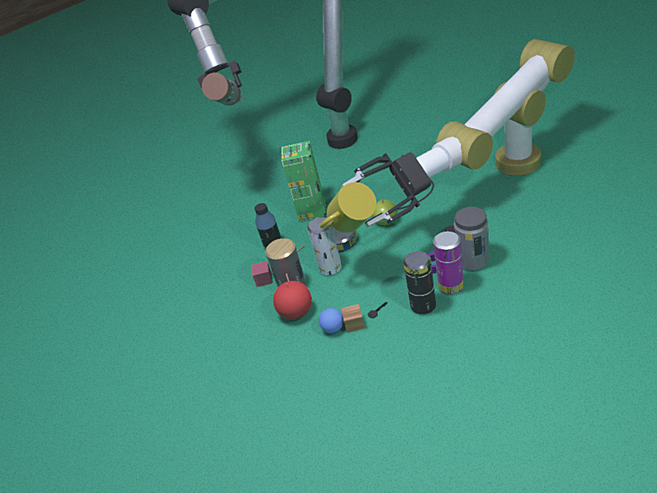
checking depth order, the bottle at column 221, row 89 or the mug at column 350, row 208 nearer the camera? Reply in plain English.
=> The nearer one is the mug.
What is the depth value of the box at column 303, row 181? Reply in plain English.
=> The camera is 4.8 ft from the box at column 303, row 181.
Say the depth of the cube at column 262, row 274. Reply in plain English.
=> That's 4.4 ft.
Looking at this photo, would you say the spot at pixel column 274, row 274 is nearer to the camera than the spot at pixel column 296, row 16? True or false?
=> True
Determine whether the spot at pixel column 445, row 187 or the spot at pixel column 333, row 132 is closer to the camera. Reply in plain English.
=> The spot at pixel column 445, row 187, by the look of it.
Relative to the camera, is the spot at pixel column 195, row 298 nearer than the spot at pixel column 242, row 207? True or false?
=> True
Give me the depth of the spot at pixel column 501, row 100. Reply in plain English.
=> It's roughly 4.4 ft from the lens.
